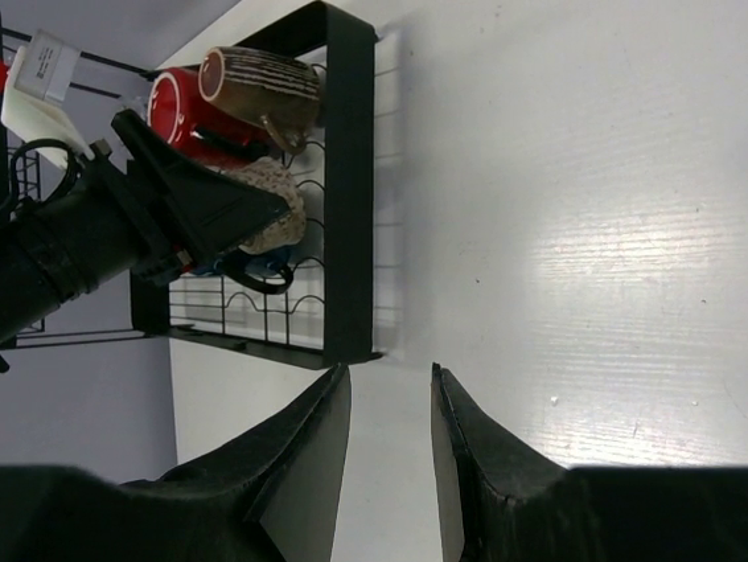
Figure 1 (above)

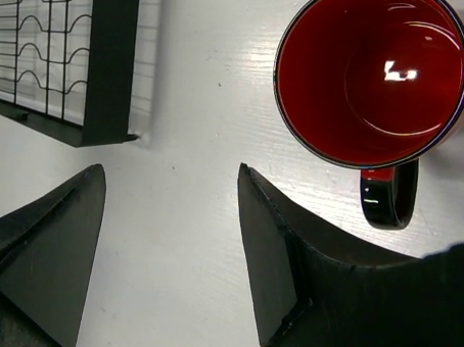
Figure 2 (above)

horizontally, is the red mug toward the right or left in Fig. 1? Left
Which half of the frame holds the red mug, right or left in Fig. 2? Right
